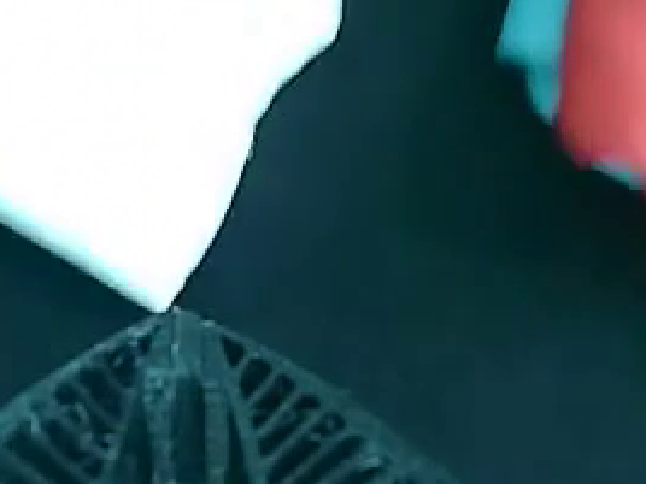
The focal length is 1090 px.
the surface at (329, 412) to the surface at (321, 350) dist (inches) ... 7.3
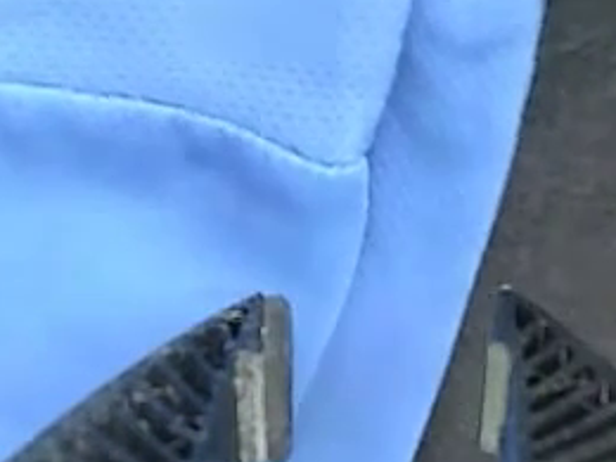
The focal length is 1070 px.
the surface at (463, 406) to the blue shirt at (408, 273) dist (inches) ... 1.4
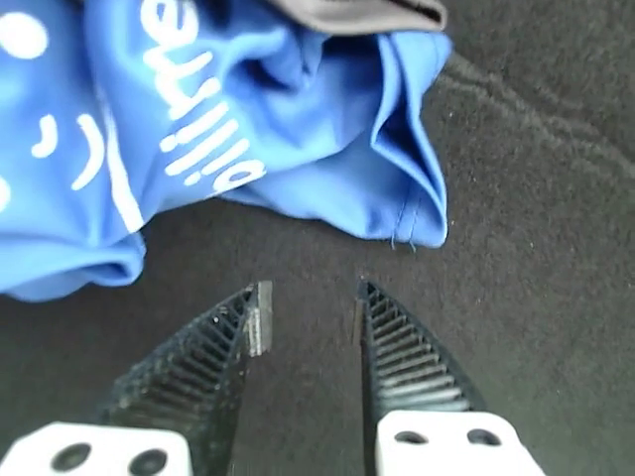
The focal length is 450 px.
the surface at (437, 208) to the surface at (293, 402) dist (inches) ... 4.7
